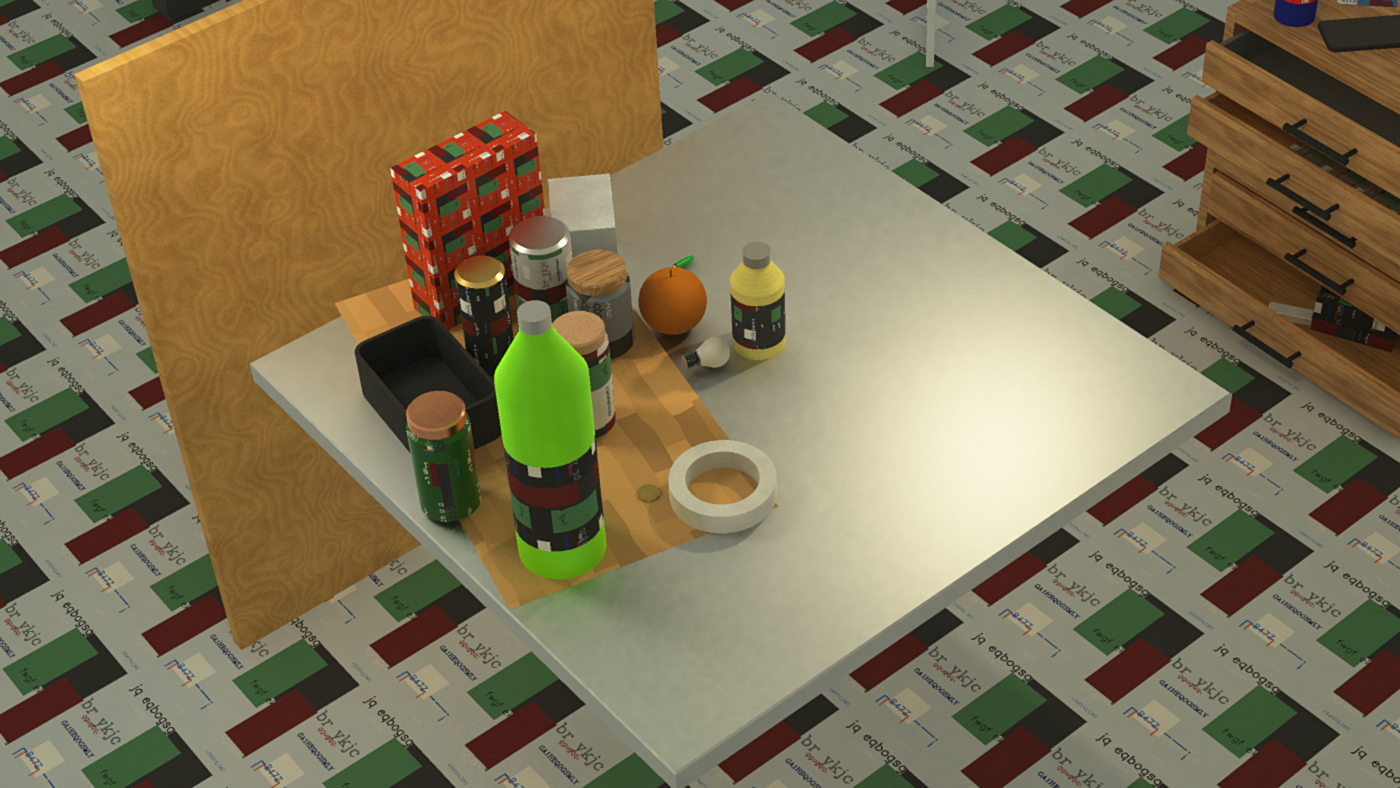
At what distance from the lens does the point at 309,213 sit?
8.918ft

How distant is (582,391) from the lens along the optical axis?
2.044 metres

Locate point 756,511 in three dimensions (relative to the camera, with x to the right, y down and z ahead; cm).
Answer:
(5.6, 11.7, 221.6)

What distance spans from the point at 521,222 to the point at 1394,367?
1.563m

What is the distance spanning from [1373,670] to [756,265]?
3.767 feet

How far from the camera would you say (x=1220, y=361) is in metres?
3.398

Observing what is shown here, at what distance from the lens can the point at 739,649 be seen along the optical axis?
2.109m

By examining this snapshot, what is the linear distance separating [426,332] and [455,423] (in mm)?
266

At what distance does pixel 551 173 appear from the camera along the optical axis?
296.0cm

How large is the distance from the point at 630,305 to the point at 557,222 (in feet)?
0.396

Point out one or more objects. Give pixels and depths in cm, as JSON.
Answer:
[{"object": "bulb", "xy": [707, 354], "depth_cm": 238.1}, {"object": "can", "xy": [484, 310], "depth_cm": 233.4}]

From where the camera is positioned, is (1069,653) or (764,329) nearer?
(764,329)

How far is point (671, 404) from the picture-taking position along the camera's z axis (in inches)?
92.98

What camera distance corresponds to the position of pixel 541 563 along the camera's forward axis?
2173 mm

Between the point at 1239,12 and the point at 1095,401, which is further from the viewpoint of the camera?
the point at 1239,12

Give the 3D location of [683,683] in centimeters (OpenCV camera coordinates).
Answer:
(-1.5, 27.2, 208.1)

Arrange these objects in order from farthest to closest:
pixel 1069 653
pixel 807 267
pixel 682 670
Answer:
pixel 1069 653 → pixel 807 267 → pixel 682 670

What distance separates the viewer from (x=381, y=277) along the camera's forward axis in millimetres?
2855
